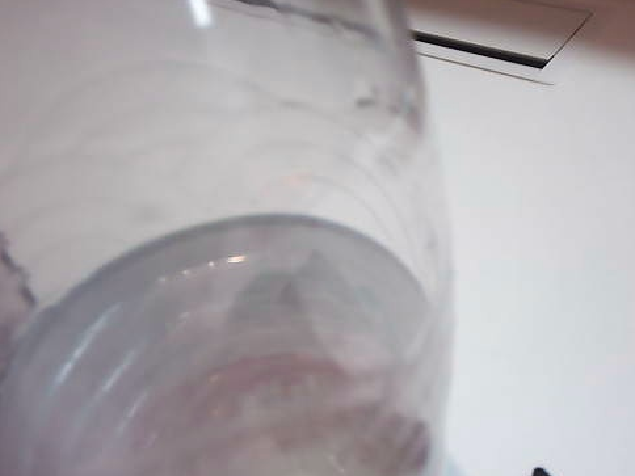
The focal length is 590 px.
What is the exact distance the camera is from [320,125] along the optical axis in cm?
39.0

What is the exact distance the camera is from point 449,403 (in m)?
0.215

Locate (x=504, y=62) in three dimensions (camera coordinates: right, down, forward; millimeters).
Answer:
(123, -115, 388)

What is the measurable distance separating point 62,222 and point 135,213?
1.49 inches

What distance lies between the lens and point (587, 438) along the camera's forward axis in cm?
19.8

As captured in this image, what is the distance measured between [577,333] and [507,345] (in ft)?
0.094

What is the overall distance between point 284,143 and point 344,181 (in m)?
0.054

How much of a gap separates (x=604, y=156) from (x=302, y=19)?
282 millimetres

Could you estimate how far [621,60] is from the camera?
372 mm

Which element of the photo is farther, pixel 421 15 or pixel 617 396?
pixel 421 15

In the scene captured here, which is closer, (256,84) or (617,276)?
(617,276)

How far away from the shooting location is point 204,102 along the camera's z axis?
1.367 ft

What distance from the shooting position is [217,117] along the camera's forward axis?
1.323ft

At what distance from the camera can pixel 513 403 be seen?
211 millimetres

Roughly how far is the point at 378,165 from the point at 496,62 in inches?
4.50

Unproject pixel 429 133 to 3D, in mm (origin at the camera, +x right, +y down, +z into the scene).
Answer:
(65, -60, 342)

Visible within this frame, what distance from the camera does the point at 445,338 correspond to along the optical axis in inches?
9.32

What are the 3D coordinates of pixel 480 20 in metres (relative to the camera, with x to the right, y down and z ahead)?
(0.119, -0.159, 0.435)

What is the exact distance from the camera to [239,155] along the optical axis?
1.214 ft

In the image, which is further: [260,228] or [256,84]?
[256,84]

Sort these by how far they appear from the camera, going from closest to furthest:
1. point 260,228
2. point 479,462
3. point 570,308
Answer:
point 479,462, point 570,308, point 260,228

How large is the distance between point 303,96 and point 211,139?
0.245 feet

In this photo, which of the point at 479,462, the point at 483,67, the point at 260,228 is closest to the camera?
the point at 479,462
